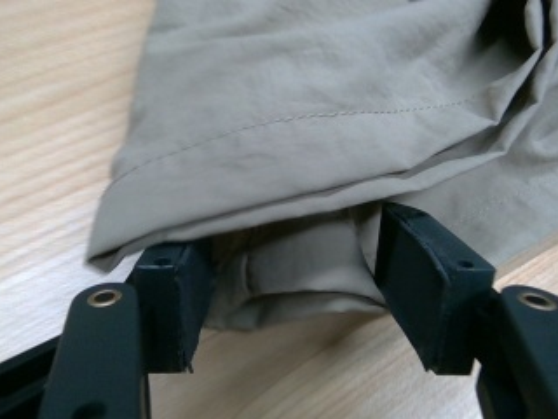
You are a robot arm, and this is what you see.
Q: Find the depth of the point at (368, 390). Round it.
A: 0.11 m
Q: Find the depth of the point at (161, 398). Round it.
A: 0.10 m
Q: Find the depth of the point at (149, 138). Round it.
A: 0.09 m
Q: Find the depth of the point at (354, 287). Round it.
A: 0.09 m
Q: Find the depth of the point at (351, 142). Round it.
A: 0.10 m
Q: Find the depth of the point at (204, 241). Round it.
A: 0.09 m
